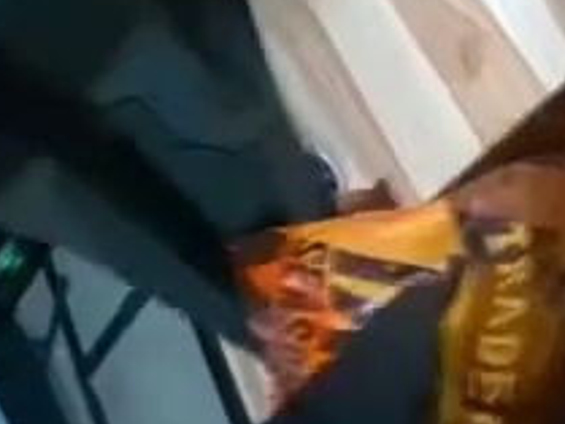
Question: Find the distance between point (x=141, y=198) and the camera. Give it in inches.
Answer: Roughly 5.6 in

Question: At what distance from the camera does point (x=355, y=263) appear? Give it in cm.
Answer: Roughly 12.1 cm

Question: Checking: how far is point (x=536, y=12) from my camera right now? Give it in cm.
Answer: Roughly 37.2 cm

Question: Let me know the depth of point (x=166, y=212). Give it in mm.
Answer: Roughly 144 mm

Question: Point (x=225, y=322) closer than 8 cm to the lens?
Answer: No

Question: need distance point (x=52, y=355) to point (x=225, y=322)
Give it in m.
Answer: Roughly 2.672 m

